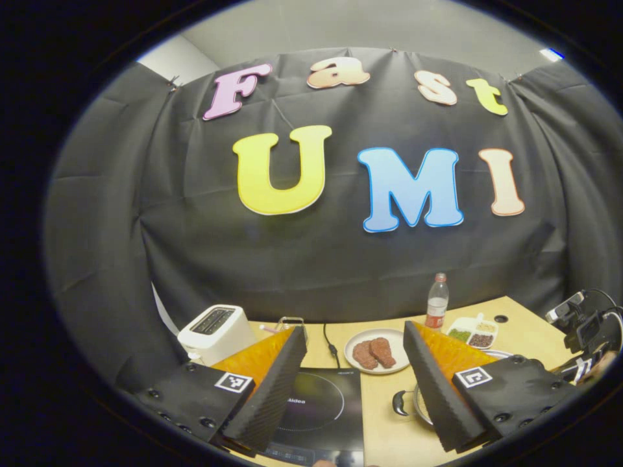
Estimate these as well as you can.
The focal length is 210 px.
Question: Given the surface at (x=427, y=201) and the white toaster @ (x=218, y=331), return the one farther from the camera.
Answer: The surface at (x=427, y=201)

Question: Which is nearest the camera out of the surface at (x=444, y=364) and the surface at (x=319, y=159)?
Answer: The surface at (x=444, y=364)

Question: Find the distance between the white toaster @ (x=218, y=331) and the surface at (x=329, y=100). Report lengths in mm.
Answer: Approx. 907 millimetres

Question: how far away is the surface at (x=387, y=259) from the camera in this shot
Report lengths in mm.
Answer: Approx. 636 millimetres

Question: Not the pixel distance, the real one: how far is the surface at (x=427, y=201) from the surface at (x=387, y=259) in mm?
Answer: Approx. 259 millimetres

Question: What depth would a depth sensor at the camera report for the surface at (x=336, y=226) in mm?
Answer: Approx. 643 millimetres

